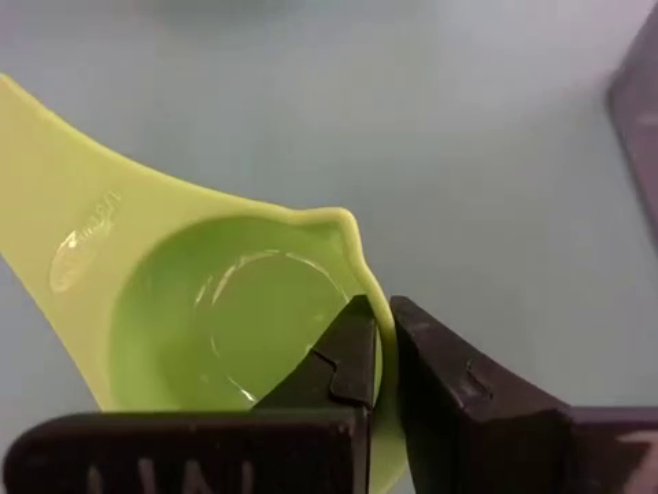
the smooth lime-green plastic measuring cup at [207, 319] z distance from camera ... 125 mm
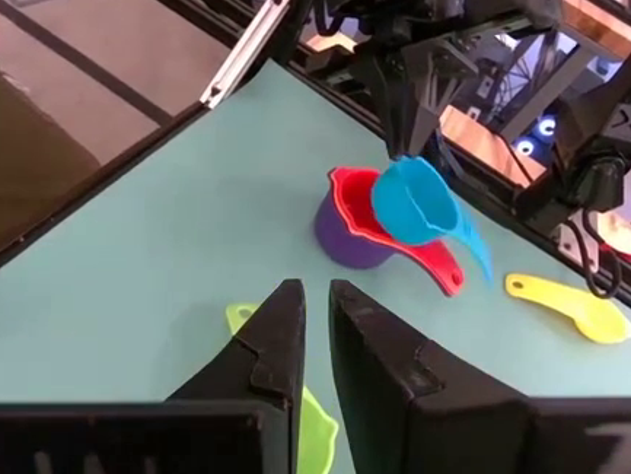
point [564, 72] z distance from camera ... 1393 mm
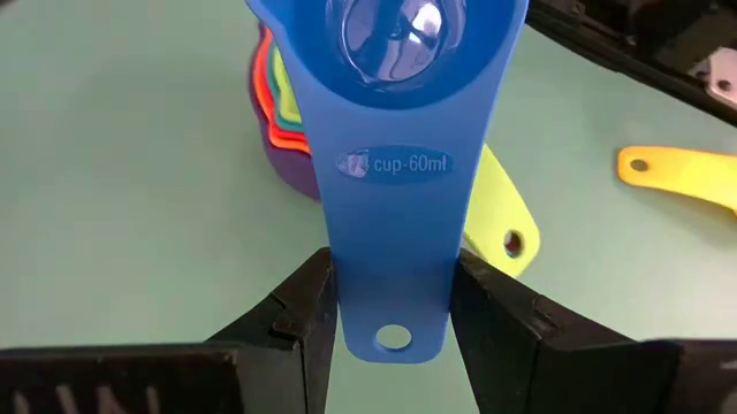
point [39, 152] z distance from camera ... 179 mm
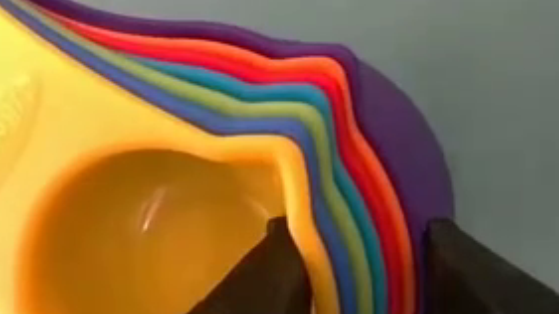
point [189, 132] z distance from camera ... 95 mm
